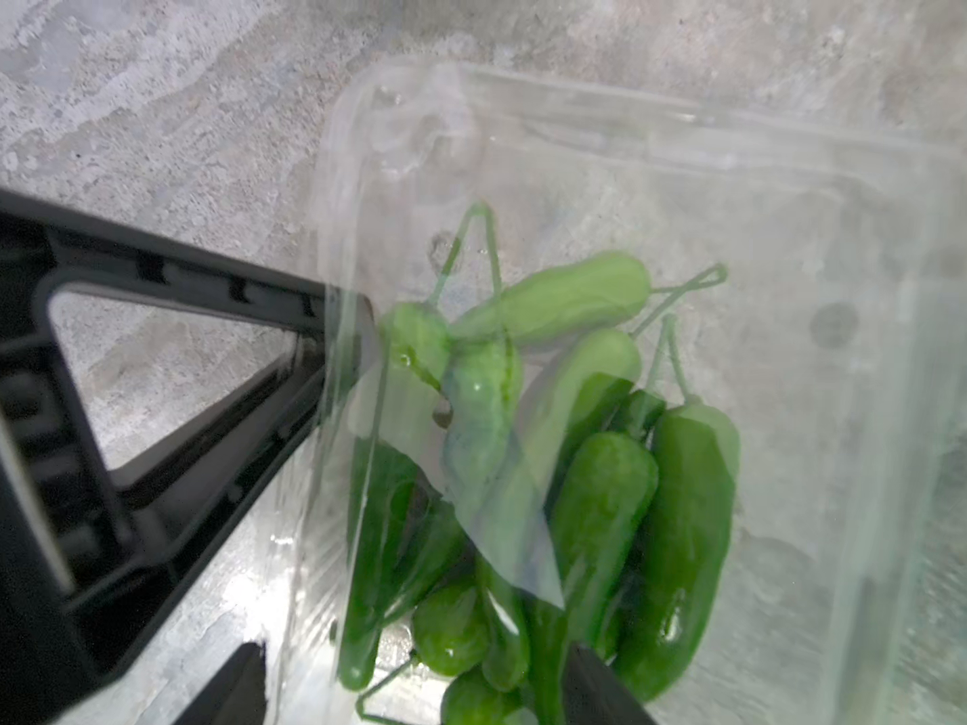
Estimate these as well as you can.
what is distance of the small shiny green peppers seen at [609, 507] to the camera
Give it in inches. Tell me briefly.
Close to 4.8 inches.
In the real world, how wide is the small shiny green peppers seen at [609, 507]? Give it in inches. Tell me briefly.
About 0.9 inches, judging by the image.
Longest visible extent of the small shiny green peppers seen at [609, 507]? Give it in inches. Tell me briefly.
Probably 1.7 inches.
